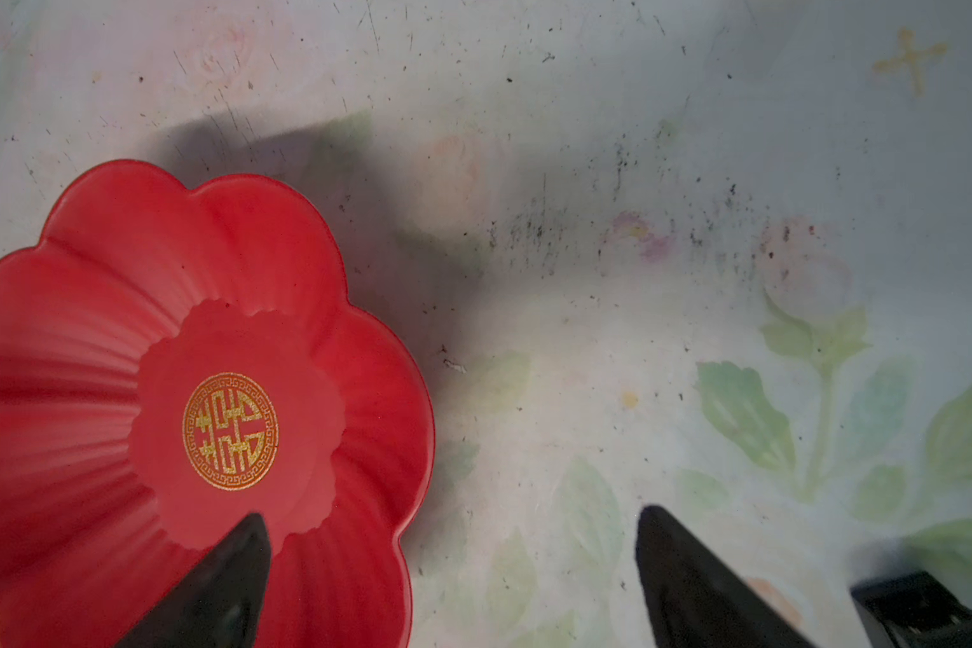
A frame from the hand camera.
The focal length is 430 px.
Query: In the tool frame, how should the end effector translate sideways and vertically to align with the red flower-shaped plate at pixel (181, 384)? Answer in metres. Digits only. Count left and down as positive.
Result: 0.143, 0.064
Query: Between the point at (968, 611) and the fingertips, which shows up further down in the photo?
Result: the point at (968, 611)
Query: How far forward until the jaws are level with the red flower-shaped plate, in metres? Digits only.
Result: 0.121
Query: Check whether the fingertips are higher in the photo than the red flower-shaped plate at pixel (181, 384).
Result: no
